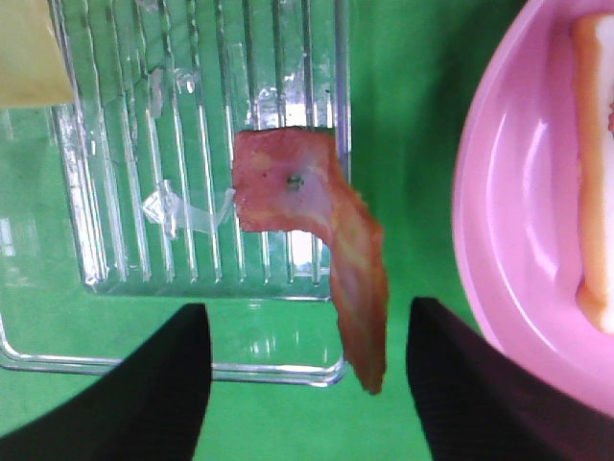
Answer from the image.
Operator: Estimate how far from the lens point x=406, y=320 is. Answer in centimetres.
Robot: 20.2 centimetres
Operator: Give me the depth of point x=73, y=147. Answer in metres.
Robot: 0.203 metres
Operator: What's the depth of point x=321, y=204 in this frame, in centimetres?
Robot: 18.4 centimetres
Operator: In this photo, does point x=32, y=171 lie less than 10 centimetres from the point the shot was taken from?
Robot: no
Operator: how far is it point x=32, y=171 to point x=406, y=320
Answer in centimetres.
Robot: 17.5 centimetres
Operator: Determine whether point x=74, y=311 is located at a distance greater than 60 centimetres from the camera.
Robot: no
